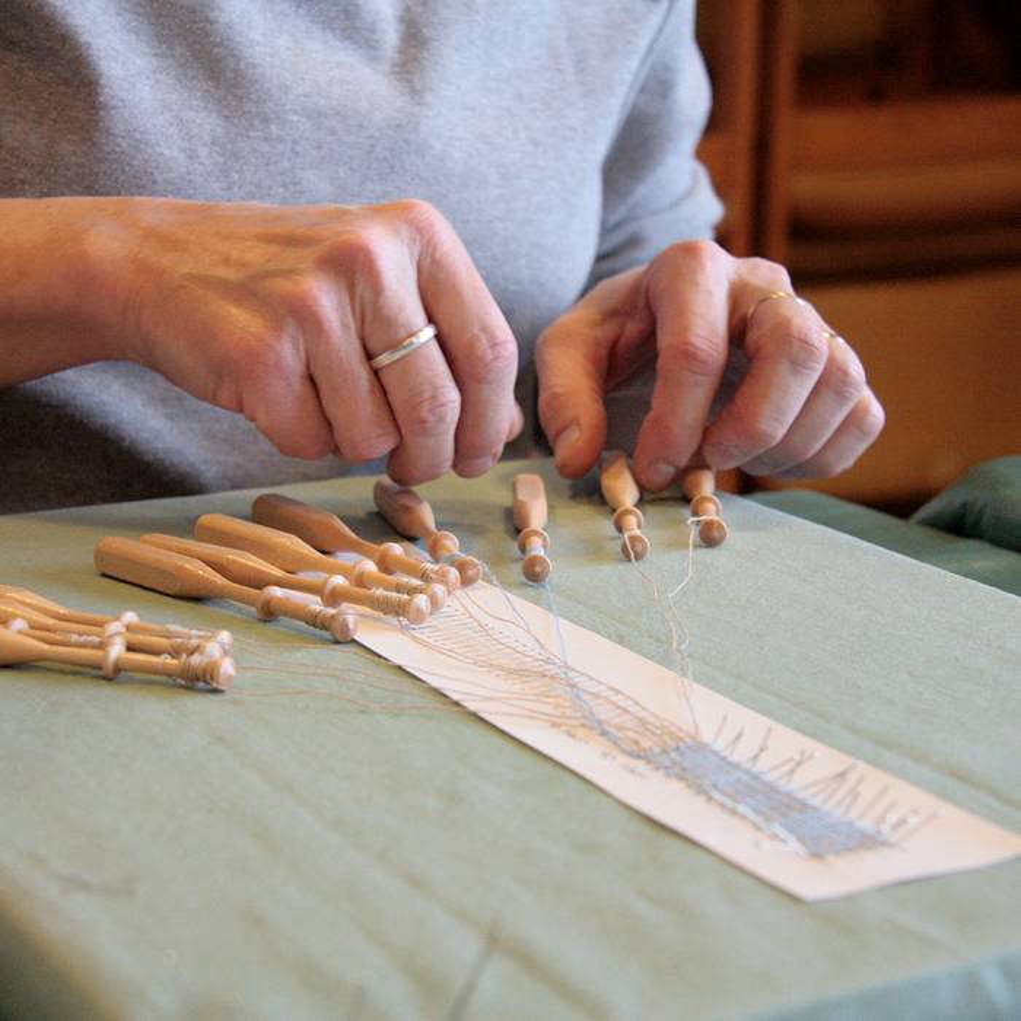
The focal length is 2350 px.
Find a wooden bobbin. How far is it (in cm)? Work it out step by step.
Pixel: (298, 582)
Edge pixels: (143, 538), (426, 614)
Size in pixels = √((426 - 143)² + (614 - 538)²) = 293 px
Real size ≈ 8.5 cm
Depth = focal length · real size / size in pixels = 2350 · 8.5 / 293 = 68.2 cm
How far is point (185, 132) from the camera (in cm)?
88.9
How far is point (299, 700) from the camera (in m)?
0.614
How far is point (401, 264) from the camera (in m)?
0.722
